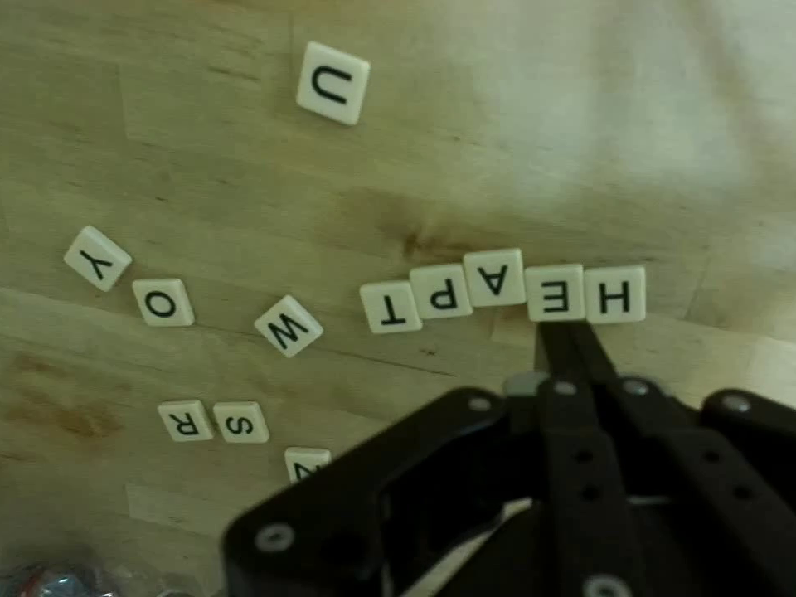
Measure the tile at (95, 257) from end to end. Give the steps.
Actual size ≈ 1.9 cm
Edges: (74, 241), (119, 275)
Size in pixels = √((119 − 74)² + (275 − 241)²) = 56 px
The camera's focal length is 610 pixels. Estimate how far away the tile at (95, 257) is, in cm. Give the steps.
Depth = focal length × actual size / size in pixels = 610 × 1.9 / 56 = 20.7 cm
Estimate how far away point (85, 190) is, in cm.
21.1
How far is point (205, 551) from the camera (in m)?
0.296
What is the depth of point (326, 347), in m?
0.227
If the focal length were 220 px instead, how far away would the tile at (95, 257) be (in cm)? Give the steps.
Depth = focal length × actual size / size in pixels = 220 × 1.9 / 56 = 7.5 cm
